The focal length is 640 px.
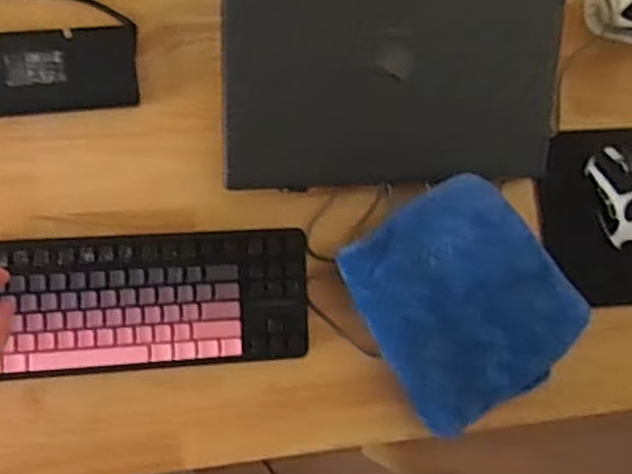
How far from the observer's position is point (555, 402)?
78.1cm

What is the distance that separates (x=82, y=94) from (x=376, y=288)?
0.362 m

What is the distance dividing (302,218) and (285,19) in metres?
0.205

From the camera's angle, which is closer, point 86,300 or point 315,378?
point 86,300

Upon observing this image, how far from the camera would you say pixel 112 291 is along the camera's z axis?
596 millimetres

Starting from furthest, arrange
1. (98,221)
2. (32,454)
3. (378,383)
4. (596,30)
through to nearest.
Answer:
(596,30) → (378,383) → (98,221) → (32,454)

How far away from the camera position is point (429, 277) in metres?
0.693

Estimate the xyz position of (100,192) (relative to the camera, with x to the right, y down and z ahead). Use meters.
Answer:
(-0.225, -0.048, 0.644)

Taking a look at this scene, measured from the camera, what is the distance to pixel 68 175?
24.98 inches

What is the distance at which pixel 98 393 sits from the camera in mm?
603

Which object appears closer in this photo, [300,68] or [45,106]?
[45,106]

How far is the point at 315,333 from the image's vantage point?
68.9 centimetres

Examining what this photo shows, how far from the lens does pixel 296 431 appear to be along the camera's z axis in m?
0.692

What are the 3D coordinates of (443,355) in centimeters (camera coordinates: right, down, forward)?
(12.5, 12.1, 69.2)

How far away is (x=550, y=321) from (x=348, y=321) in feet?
0.685

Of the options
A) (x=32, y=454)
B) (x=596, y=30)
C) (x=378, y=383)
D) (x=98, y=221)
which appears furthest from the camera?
(x=596, y=30)

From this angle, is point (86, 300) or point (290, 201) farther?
point (290, 201)

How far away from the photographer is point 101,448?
23.77 inches

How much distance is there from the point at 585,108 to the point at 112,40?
1.782ft

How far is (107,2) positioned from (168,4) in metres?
0.066

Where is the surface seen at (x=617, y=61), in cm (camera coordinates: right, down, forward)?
(33.6, -20.1, 84.1)

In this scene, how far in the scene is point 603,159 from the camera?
0.821 metres

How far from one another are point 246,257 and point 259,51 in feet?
0.700
